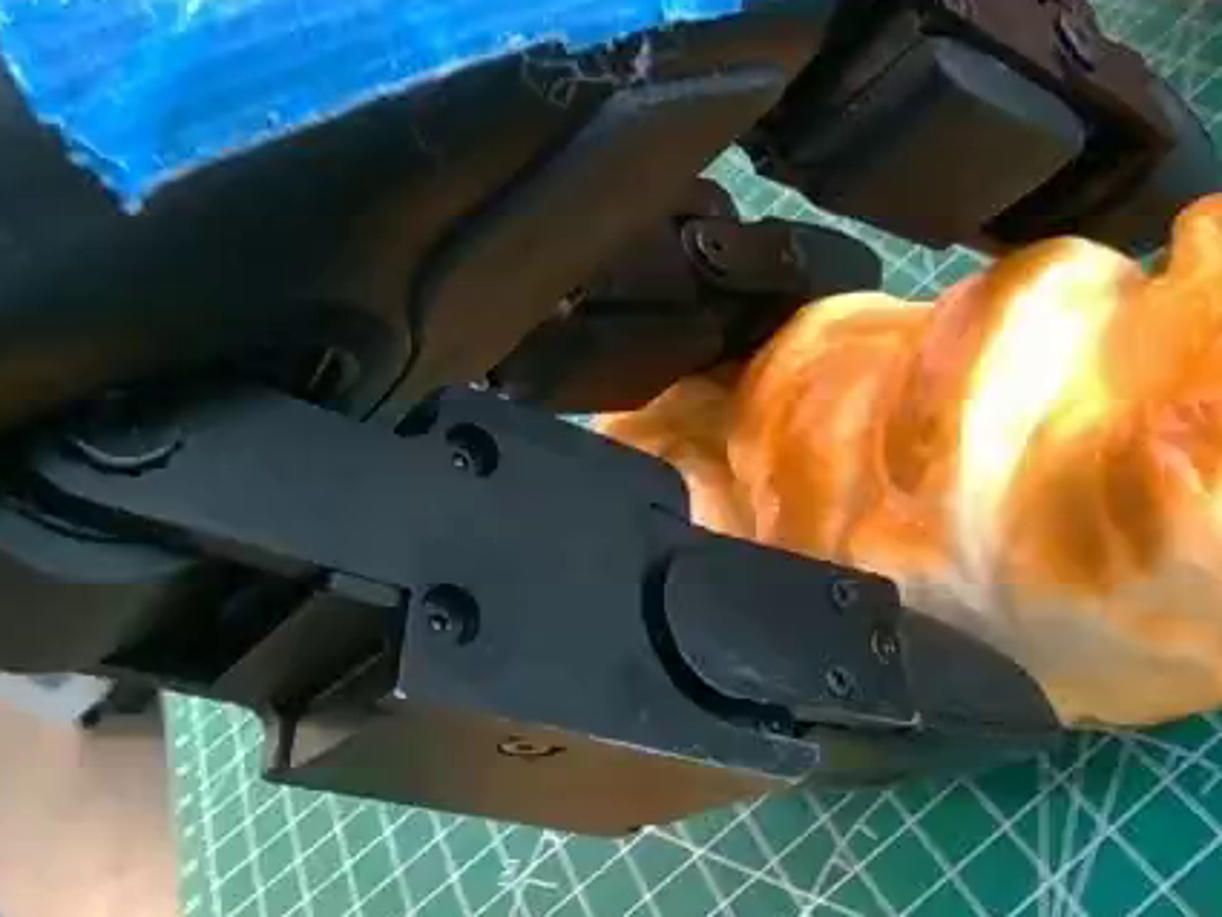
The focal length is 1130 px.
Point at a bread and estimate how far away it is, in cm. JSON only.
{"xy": [1111, 464], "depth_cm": 11.1}
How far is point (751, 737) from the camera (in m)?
0.086
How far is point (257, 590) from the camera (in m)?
0.070
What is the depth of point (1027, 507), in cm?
11.6
